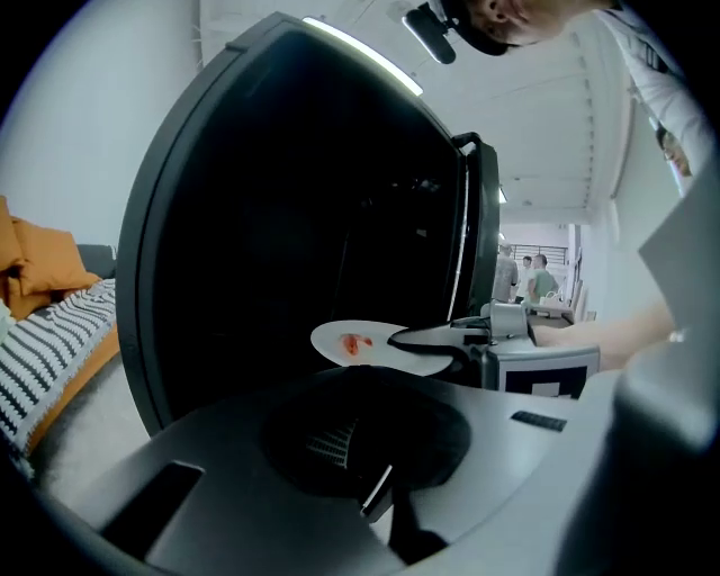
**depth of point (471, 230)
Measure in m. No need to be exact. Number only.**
0.22

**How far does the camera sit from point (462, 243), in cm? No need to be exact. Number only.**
23

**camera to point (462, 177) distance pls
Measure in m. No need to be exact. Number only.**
0.23

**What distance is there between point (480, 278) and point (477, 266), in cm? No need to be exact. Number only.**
2

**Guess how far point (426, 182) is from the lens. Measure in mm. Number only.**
253

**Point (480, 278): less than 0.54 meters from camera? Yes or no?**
Yes.

